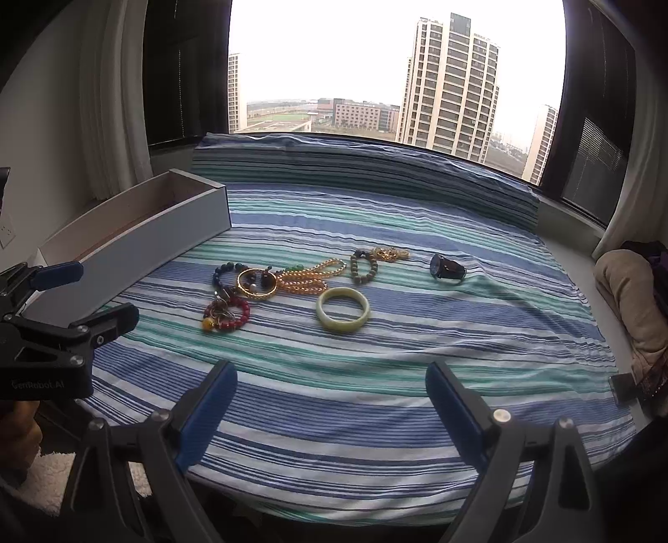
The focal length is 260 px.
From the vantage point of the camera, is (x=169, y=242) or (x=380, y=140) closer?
(x=169, y=242)

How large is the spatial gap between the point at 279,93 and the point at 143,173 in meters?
0.601

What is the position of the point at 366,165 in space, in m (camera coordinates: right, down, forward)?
(0.106, -0.363, 0.696)

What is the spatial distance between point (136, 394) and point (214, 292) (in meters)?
0.206

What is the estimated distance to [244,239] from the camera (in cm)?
50.3

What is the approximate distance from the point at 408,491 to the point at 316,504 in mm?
94

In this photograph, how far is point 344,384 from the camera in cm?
29.1

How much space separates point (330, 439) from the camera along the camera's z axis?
23.9cm

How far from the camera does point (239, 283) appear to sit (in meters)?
0.381

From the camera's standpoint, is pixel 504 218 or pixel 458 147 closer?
pixel 504 218

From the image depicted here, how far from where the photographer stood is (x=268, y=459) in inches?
8.53

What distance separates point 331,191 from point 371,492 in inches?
27.75

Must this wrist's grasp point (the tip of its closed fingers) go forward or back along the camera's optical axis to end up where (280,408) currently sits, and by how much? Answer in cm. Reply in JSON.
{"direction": "forward", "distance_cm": 13.3}

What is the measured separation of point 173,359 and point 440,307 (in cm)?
41.0

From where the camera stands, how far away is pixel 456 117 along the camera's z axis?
0.685m

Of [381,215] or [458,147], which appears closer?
[381,215]

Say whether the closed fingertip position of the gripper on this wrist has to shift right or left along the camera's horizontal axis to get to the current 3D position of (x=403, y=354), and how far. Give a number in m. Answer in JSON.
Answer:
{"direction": "right", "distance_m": 0.095}

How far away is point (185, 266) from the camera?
43.1 centimetres

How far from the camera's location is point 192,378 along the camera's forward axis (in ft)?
0.900

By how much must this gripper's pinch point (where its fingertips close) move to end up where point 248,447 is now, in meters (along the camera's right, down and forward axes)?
(-0.088, 0.132, 0.094)

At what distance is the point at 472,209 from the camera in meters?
0.701

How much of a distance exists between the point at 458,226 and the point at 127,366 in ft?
2.533

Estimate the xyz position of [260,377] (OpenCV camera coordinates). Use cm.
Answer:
(-8.5, 10.8, 28.9)

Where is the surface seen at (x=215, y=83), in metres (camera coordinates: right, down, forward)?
(-0.428, -0.757, 0.655)

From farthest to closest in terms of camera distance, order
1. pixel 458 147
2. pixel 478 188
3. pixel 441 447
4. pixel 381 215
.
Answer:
pixel 458 147
pixel 478 188
pixel 381 215
pixel 441 447

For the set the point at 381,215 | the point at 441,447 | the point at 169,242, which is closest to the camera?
the point at 441,447

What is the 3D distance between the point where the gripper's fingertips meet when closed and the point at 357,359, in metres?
0.195
